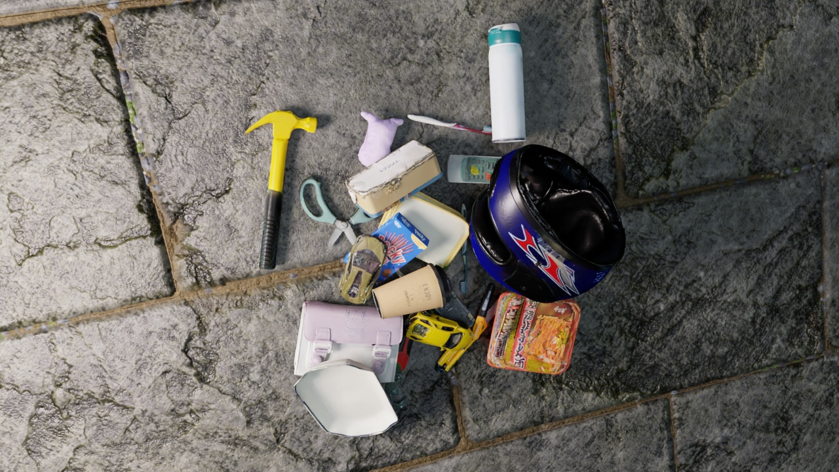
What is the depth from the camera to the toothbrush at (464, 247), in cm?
123.8
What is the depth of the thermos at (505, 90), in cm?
116.7
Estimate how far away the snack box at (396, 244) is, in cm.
116.2
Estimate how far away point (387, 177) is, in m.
1.101
